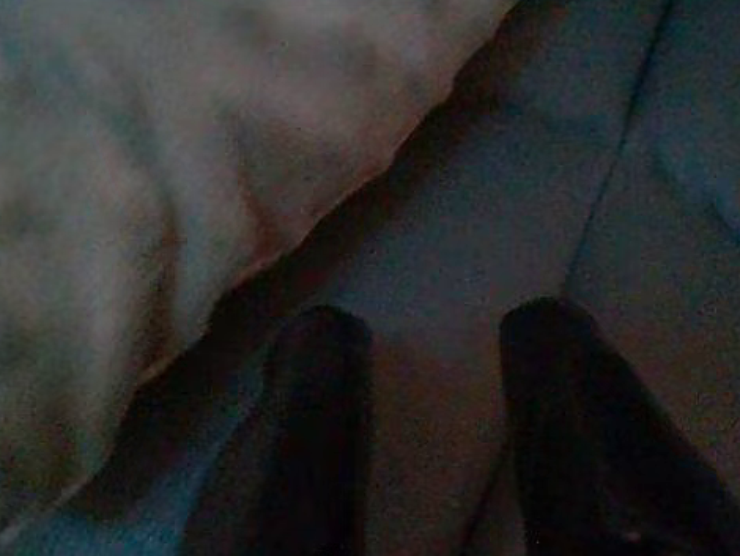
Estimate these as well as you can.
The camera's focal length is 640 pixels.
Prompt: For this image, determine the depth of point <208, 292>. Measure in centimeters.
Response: 9.4

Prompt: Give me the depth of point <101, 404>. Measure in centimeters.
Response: 8.1

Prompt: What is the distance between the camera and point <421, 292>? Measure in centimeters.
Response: 13.8

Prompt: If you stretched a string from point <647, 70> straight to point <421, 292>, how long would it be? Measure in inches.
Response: 4.3

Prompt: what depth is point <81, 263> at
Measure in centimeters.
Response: 8.3

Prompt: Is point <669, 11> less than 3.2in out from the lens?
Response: No.

